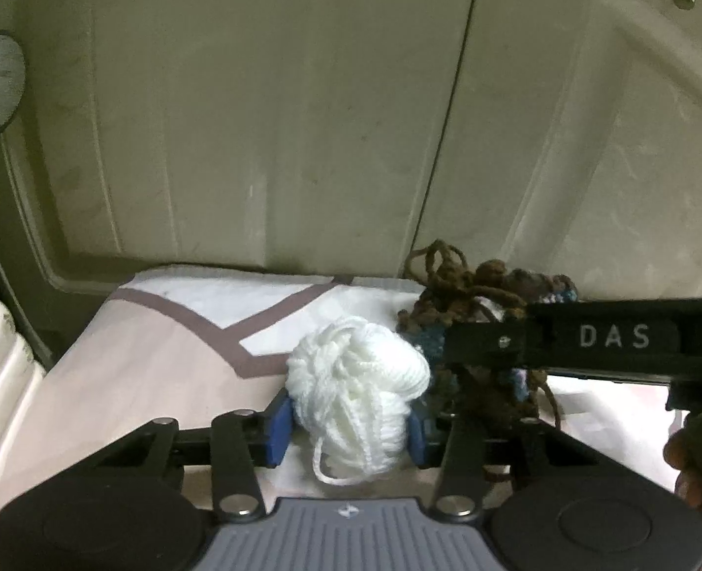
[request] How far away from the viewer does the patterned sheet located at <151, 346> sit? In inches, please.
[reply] 7.1
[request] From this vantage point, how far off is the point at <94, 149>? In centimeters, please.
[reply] 17.5
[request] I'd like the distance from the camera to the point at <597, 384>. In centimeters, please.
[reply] 19.9
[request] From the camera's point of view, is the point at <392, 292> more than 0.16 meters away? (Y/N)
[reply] Y
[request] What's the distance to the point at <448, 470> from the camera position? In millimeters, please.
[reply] 71
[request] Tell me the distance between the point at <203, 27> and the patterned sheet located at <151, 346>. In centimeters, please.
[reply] 17.2
